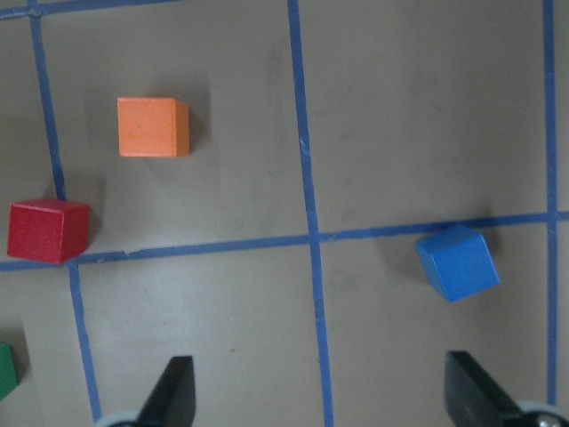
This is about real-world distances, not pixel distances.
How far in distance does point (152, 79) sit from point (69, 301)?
0.775ft

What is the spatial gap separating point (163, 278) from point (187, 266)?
0.028m

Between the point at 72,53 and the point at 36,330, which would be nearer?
the point at 72,53

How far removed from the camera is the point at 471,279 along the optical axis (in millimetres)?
360

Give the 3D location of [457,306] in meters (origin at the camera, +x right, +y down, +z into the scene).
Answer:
(0.174, 0.093, 0.418)

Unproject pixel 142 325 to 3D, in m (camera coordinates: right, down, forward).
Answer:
(-0.146, 0.112, 0.421)

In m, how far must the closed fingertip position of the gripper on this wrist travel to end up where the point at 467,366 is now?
0.055

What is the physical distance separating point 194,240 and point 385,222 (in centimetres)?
18.9

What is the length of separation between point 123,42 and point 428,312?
1.295 feet

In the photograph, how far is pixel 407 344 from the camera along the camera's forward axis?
424 mm

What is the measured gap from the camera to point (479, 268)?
358 millimetres

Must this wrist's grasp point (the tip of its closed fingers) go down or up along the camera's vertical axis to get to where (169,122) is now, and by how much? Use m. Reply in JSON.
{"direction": "up", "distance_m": 0.135}

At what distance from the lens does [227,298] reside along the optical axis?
0.417 metres

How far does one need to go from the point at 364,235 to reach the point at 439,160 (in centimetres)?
10.1

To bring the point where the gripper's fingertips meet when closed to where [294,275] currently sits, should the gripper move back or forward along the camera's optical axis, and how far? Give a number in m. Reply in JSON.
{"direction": "forward", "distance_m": 0.253}

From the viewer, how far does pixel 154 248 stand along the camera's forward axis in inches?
16.14

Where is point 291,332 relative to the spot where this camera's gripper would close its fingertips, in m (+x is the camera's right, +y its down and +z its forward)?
(-0.007, 0.062, 0.262)

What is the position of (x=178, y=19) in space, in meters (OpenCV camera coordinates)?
(-0.098, -0.179, 0.377)

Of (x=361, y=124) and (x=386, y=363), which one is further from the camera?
(x=386, y=363)

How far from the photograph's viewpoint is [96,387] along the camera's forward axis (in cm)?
43.1

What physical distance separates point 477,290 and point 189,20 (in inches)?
13.95

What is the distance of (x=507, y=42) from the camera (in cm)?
37.9

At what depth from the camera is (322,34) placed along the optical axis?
1.243 ft

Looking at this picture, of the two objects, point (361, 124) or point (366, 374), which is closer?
point (361, 124)

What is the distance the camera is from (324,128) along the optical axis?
0.392m
